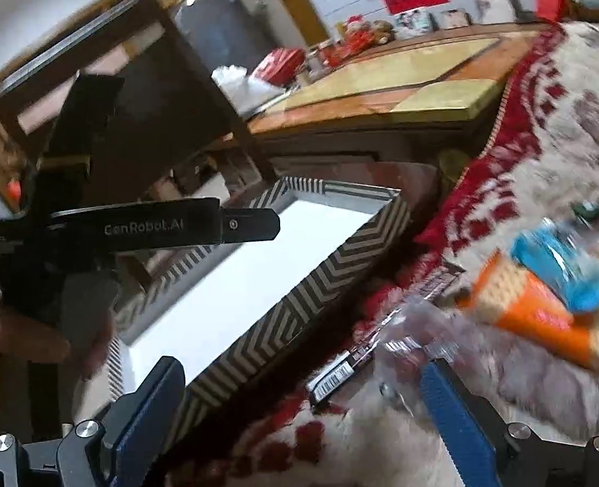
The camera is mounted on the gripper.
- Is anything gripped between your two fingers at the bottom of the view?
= No, my fingers are spread open and nothing is gripped between them.
- Nearer to camera: the zigzag-patterned box at (307,297), or the orange packet at (541,314)?
= orange packet
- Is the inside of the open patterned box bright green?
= No, it's white inside.
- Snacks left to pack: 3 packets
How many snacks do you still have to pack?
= 3 packets
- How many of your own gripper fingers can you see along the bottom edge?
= I can see two of my gripper fingers.
